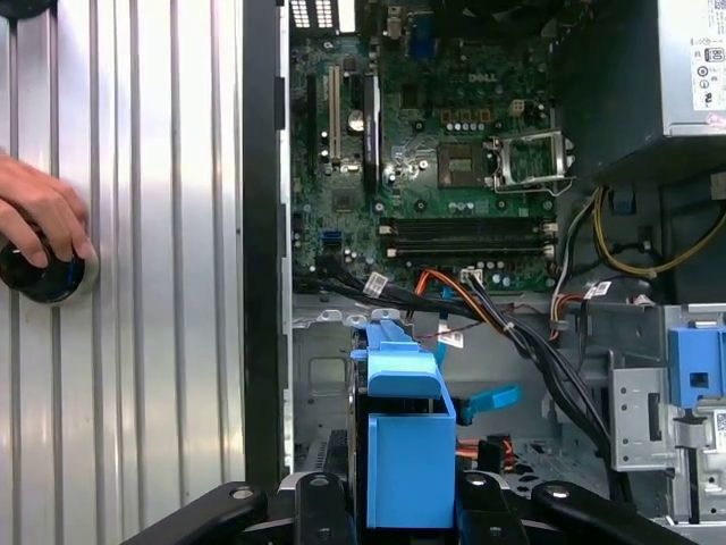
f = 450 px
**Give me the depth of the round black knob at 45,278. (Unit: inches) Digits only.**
15.2

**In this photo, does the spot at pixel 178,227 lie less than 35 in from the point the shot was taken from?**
yes

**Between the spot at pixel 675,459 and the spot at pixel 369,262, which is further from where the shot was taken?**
spot at pixel 369,262

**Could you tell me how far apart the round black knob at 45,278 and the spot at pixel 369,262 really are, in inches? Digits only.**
11.1

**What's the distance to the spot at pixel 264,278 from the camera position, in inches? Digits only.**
10.1

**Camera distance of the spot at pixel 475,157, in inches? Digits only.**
16.4

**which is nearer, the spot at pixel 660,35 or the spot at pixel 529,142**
spot at pixel 660,35

